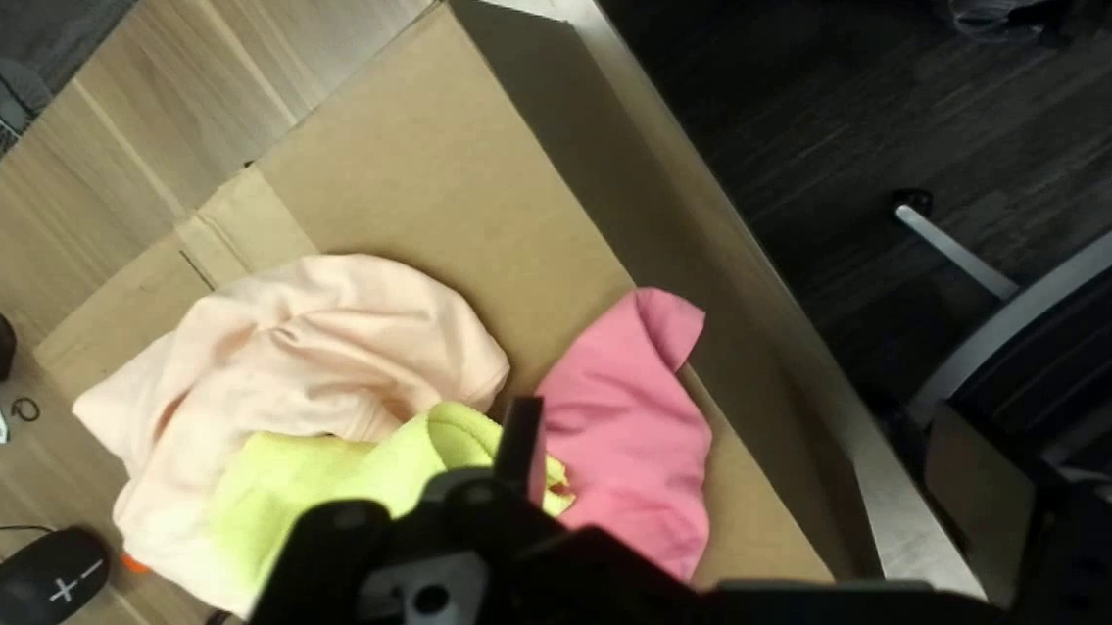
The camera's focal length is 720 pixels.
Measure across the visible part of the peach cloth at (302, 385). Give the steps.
True span ≈ 22.1 cm
Edge pixels: (119, 529), (436, 281)
Span in pixels = √((436 - 119)² + (529 - 281)²) = 402 px
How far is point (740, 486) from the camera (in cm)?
38.8
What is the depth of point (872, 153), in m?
1.239
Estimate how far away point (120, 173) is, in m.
0.713
